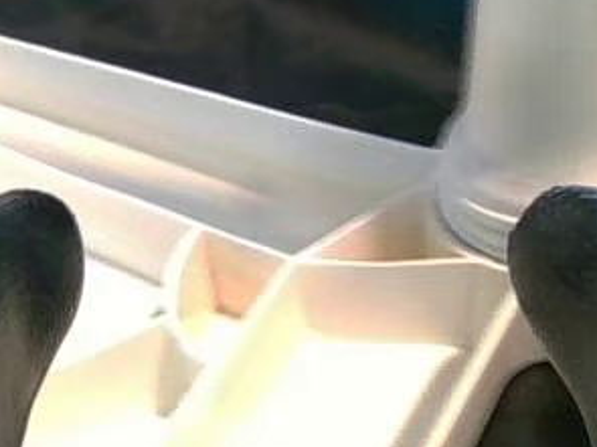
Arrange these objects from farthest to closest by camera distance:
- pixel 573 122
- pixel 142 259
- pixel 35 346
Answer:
1. pixel 142 259
2. pixel 573 122
3. pixel 35 346

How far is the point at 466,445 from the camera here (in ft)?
0.56

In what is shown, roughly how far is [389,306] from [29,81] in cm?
15.1

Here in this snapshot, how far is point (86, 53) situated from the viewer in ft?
1.00

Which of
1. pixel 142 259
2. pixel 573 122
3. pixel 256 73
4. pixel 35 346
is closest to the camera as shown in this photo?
pixel 35 346

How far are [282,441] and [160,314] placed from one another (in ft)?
0.14

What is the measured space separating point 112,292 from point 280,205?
0.06 meters

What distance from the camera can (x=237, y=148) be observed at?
24.0cm

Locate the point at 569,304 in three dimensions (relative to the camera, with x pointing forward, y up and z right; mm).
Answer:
(93, -9, 29)

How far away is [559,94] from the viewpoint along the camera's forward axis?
166mm

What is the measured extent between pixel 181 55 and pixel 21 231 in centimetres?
22.0

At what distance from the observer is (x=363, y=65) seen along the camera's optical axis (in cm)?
28.3

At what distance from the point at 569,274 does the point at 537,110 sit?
8.3 centimetres

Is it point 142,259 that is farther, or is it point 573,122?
point 142,259

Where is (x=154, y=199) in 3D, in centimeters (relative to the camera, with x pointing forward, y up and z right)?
(24.6, 0.7, -4.3)

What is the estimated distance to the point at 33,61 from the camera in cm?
26.4

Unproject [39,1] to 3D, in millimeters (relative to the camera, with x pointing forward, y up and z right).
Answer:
(334, 92, -108)

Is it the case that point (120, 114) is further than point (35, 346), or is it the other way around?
point (120, 114)

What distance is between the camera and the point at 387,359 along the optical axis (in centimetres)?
18.6

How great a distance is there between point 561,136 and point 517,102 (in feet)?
0.04

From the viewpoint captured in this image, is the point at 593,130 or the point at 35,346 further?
the point at 593,130

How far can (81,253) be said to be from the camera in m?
0.10

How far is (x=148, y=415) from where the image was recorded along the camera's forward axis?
0.18 metres
